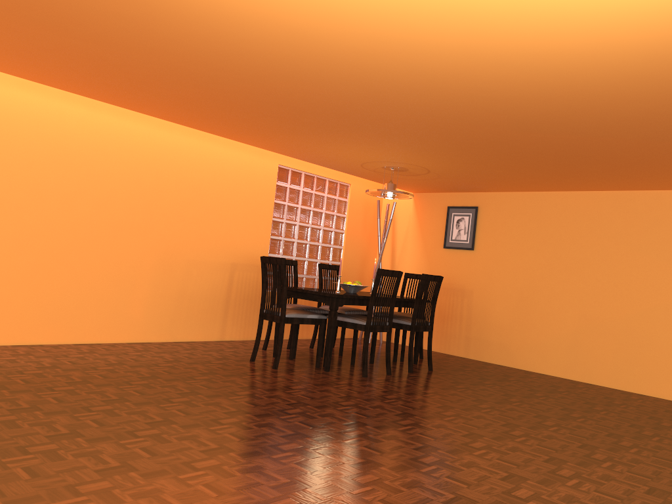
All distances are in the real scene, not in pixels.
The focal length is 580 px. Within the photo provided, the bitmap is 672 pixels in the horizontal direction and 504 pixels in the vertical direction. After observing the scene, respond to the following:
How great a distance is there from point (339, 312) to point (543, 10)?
3561 mm

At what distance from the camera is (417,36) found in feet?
7.58

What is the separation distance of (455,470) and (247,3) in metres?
2.00

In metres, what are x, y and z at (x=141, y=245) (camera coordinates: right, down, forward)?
(-1.56, -0.06, 4.66)

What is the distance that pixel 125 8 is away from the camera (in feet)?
7.69

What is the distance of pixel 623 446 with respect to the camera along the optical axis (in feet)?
10.0

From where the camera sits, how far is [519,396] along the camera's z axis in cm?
417

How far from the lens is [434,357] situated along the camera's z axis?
5.70 meters

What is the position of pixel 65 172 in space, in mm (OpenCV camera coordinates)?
(-1951, -570, 4194)

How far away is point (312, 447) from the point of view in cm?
246

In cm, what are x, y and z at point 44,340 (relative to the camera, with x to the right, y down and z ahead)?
(-208, 63, 416)

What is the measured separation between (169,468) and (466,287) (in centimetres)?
445

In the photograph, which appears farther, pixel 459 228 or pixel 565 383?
pixel 459 228

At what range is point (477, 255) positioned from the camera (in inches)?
236

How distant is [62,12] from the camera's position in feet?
8.05

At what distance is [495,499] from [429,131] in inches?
93.3

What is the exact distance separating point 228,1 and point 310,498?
1.80 metres

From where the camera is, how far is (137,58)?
2.94 meters

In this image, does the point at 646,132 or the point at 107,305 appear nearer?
the point at 646,132

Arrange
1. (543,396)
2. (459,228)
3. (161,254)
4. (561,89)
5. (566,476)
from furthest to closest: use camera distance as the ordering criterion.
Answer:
1. (459,228)
2. (161,254)
3. (543,396)
4. (561,89)
5. (566,476)

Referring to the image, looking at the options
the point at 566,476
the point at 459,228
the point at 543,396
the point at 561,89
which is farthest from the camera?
the point at 459,228

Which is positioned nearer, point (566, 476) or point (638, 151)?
point (566, 476)

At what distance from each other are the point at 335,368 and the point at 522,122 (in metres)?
2.27
